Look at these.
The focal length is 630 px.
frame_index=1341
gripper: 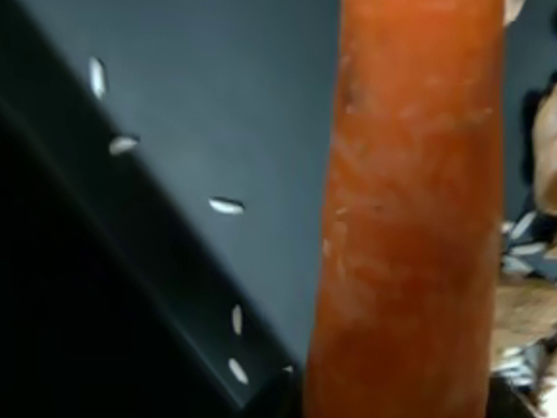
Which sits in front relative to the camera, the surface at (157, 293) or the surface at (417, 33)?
surface at (417, 33)
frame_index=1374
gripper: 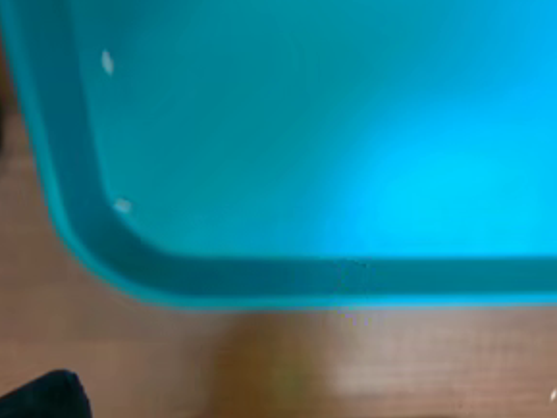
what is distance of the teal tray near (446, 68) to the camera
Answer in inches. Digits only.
8.3
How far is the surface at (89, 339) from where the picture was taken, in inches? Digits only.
11.7
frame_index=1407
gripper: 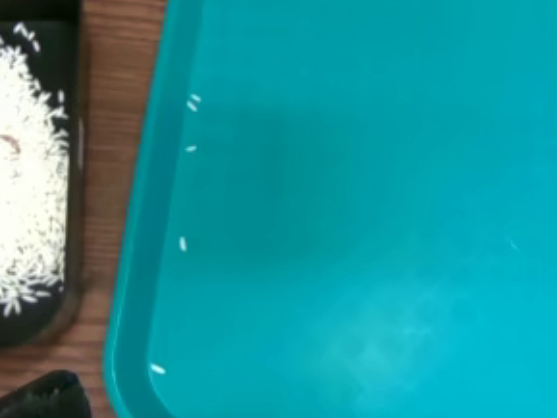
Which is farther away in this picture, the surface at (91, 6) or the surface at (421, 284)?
surface at (91, 6)
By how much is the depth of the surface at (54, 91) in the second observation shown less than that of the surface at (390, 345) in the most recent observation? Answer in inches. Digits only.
3.2
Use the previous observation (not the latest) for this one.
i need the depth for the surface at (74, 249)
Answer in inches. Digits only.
9.6
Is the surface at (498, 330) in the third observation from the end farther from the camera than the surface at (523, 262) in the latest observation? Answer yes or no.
no
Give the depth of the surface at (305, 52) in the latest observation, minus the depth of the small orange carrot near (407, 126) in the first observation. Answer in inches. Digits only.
10.8
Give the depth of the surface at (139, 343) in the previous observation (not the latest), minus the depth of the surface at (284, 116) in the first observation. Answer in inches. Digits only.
6.9
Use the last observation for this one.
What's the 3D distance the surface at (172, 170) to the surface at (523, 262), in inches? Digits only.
7.2
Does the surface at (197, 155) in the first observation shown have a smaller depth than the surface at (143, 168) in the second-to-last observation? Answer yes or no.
yes
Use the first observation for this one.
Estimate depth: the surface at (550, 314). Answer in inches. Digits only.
4.6
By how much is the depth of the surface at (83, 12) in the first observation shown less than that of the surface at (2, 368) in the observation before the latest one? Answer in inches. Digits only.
7.3
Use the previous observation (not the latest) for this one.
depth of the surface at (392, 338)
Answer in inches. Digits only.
11.5
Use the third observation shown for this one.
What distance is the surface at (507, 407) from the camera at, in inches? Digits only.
11.2
